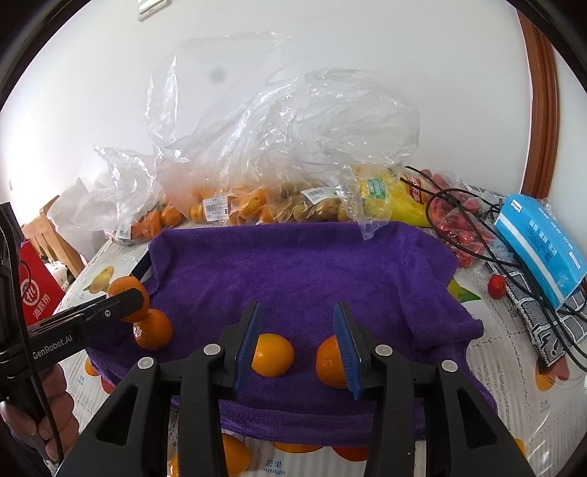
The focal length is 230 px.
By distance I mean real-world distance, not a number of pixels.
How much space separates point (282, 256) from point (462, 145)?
1.316 feet

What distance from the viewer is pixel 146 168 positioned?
23.0 cm

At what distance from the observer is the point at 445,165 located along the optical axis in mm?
351

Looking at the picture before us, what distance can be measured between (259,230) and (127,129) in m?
0.461

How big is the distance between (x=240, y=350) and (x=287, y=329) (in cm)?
11.9

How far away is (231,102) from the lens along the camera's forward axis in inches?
12.33

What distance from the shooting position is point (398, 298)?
0.200m

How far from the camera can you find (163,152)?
15.5cm

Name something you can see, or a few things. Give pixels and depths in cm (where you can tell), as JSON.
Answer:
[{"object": "held tangerine", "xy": [122, 286], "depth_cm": 14.7}, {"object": "blue tissue pack", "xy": [543, 238]}]

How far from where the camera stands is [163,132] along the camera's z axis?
15.4 centimetres

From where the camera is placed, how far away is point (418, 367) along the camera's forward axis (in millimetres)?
68

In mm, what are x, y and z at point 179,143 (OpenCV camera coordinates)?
(-82, -74, 129)

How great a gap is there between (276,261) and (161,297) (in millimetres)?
150

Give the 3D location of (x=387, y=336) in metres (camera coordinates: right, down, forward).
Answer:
(0.077, 0.074, 0.172)

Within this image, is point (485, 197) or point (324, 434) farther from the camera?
point (485, 197)

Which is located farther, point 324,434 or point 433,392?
point 324,434

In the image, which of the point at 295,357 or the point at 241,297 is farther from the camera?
the point at 241,297

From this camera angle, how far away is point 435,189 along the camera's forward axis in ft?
0.958
